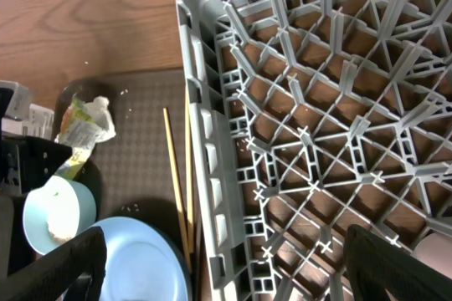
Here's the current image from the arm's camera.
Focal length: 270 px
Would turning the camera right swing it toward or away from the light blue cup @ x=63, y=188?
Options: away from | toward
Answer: away from
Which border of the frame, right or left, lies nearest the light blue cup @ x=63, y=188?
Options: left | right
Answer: left
